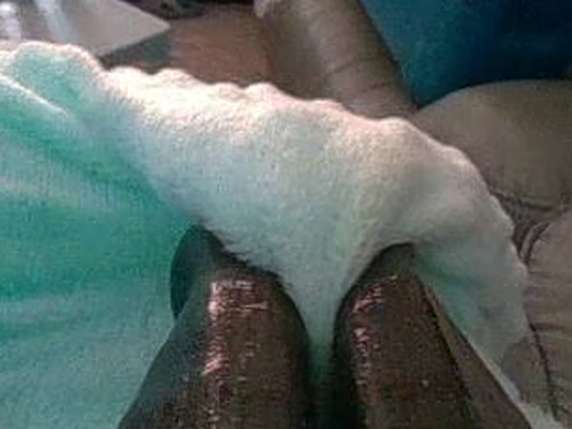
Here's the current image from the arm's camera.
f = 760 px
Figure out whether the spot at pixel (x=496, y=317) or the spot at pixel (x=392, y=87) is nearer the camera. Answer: the spot at pixel (x=496, y=317)
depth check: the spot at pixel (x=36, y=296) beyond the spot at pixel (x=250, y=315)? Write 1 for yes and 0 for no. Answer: 1
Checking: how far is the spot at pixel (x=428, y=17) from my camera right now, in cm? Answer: 86.9cm
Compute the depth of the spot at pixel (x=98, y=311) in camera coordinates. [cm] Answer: 10.6cm
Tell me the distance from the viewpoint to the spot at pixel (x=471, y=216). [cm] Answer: 9.7cm
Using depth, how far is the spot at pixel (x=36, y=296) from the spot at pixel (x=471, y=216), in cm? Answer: 5.9cm
